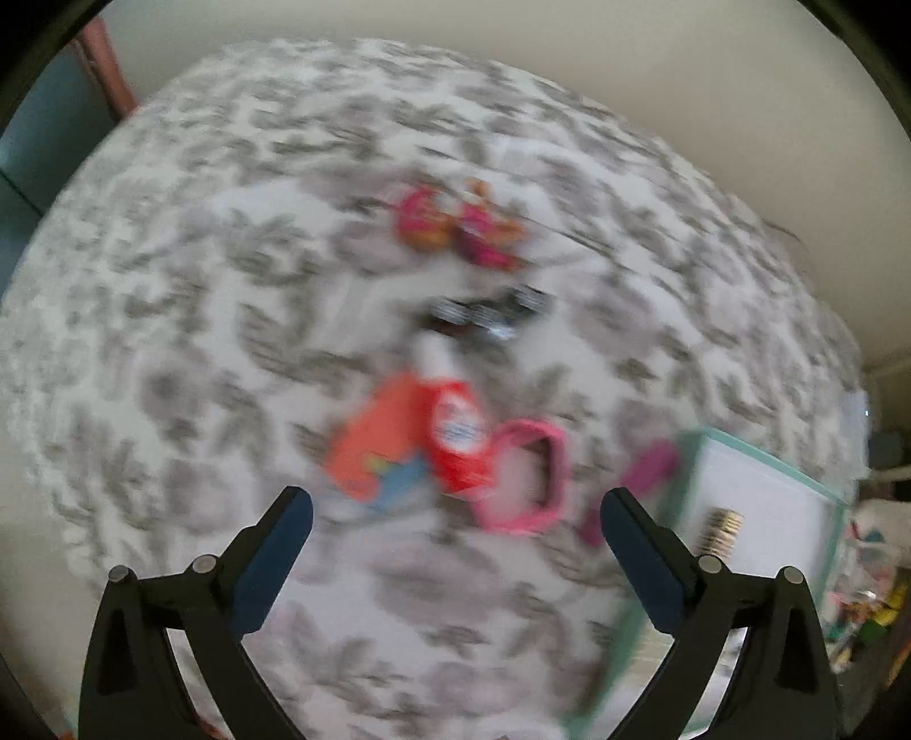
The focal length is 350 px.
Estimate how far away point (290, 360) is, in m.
0.186
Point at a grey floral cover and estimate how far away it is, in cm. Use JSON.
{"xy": [216, 291], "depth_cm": 19.0}
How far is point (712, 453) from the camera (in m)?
0.193
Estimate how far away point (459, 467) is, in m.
0.147
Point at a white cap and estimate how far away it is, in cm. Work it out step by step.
Position in the image: (434, 350)
Opposite edges: (413, 355), (455, 354)
Size in the image = √((455 - 413)² + (355 - 354)²) = 42 px
True size ≈ 1.9 cm
Distance from the camera = focal length · true size / size in the image = 350 · 1.9 / 42 = 15.8 cm
